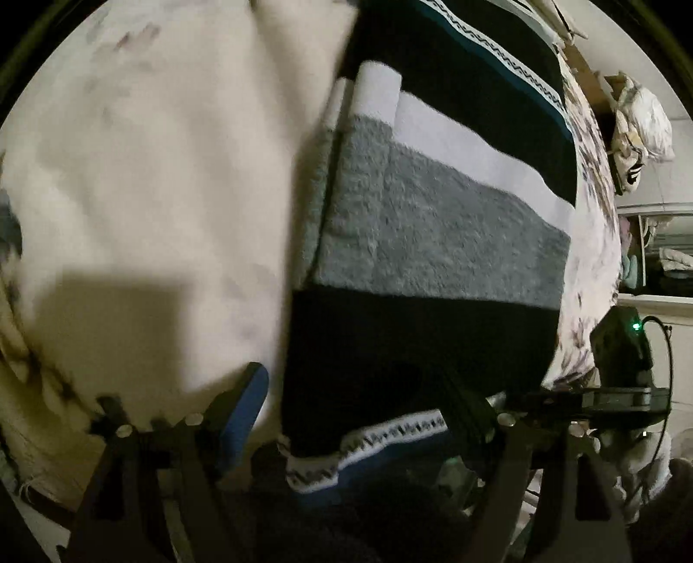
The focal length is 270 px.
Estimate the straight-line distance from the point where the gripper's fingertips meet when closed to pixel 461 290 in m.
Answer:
0.076

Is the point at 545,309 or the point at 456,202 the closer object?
the point at 456,202

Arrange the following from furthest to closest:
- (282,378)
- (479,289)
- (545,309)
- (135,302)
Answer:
(545,309) > (479,289) > (282,378) > (135,302)

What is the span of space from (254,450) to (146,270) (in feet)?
0.324

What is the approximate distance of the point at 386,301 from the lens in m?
0.121

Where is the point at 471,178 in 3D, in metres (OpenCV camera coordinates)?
(0.071, -0.069, 0.133)

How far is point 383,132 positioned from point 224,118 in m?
0.068

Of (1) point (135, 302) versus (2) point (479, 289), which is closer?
(1) point (135, 302)

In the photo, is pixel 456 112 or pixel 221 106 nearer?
pixel 221 106

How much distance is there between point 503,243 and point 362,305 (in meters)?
0.111

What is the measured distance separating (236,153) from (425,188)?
0.287 feet

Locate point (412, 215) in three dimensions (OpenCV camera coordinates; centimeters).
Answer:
(2.9, -3.8, 11.8)

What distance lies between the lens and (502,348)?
16.4cm

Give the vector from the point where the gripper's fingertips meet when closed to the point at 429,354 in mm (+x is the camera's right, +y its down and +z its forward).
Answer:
(42, -4, 4)

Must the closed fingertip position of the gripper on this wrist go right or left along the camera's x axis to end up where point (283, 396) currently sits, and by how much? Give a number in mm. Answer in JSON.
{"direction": "left", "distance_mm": 30}

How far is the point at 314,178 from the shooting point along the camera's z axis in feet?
0.328

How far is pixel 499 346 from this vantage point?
0.531 ft

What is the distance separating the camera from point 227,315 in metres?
0.097

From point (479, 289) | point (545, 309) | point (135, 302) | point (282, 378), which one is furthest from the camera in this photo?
point (545, 309)

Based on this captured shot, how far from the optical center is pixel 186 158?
8.0cm

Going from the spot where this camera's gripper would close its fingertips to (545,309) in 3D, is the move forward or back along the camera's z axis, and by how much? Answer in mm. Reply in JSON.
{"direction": "forward", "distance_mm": 64}

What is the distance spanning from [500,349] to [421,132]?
14.7cm

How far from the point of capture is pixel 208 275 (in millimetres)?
92

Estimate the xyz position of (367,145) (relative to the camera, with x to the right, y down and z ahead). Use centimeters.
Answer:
(0.7, -6.2, 9.7)

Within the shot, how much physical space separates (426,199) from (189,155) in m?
0.109

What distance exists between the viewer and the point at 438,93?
0.110m

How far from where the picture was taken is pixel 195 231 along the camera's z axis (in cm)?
8.7
